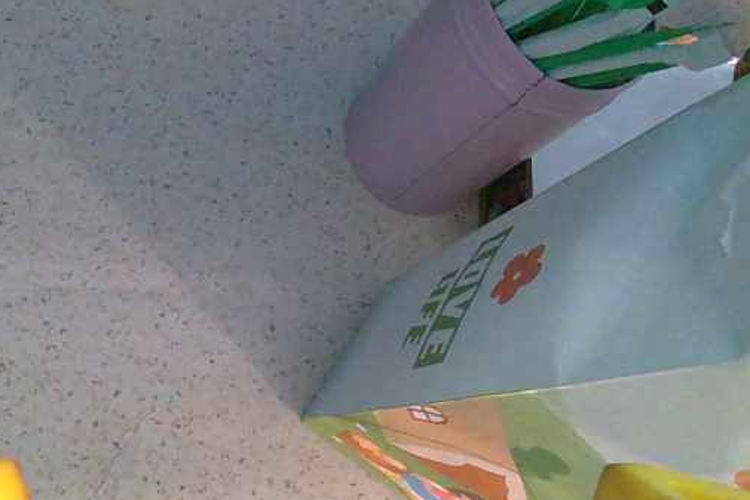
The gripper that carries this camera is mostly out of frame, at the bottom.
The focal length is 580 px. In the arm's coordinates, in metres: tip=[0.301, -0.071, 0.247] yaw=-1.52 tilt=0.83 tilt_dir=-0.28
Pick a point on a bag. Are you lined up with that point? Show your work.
Bag: pixel (597, 267)
Where the gripper would land, going straight down: (162, 467)
Offset right in the picture ≈ 0.093 m
Offset up in the picture ≈ 0.055 m
Picture right, in the arm's axes = (cos(yaw), sin(yaw)) = (cos(-1.52), sin(-1.52)) = (0.051, -0.999)
Picture up, in the arm's axes = (-sin(yaw), cos(yaw)) = (0.999, 0.051)
Move = offset right × picture right + offset up × picture up = 0.093 × (0.051, -0.999) + 0.055 × (0.999, 0.051) = (0.060, -0.090) m
New position = tip + move = (0.301, -0.071) + (0.060, -0.090) = (0.361, -0.161) m
Length of the move = √(0.060² + (-0.090)²) = 0.108 m
Lined up (within 0.02 m)? 0.108 ≥ 0.02, so no
